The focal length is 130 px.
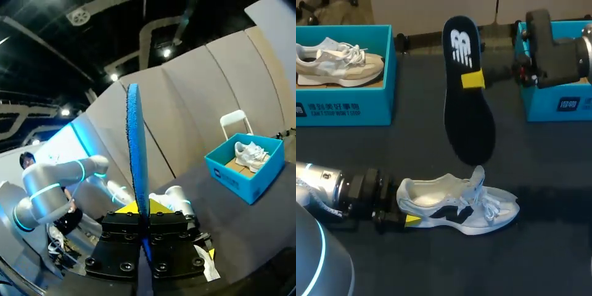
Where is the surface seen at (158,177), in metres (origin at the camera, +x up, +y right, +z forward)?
(-0.422, 0.145, 1.798)

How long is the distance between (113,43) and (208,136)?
12.630ft

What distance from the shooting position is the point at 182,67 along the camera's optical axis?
64.40 inches

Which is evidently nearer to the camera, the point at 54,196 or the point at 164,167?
the point at 54,196

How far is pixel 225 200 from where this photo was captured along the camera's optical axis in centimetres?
49.2

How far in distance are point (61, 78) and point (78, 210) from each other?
408.5 centimetres

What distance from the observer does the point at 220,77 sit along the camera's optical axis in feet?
5.017

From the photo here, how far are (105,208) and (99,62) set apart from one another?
432.5cm

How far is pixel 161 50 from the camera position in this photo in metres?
3.868

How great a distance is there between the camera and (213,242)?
0.340 meters

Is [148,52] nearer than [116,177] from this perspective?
No

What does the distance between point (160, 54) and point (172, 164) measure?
4.380 m

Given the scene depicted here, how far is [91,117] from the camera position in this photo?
187.9 cm

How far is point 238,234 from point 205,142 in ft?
5.953

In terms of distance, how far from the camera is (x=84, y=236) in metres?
1.116

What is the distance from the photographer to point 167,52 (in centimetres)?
390.1

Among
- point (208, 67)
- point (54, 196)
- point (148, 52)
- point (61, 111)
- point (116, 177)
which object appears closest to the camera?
point (54, 196)

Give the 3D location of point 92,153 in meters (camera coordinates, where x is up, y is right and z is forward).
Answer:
(-0.090, -0.881, 1.944)

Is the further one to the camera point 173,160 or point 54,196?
point 173,160

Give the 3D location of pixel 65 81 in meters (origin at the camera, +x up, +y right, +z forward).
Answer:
(2.264, -2.751, 3.308)

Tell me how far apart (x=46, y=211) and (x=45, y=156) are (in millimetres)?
1994

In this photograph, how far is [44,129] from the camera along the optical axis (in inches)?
158.48

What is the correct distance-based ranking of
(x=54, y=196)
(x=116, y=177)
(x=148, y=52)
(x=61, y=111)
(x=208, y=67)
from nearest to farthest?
(x=54, y=196) < (x=208, y=67) < (x=116, y=177) < (x=148, y=52) < (x=61, y=111)
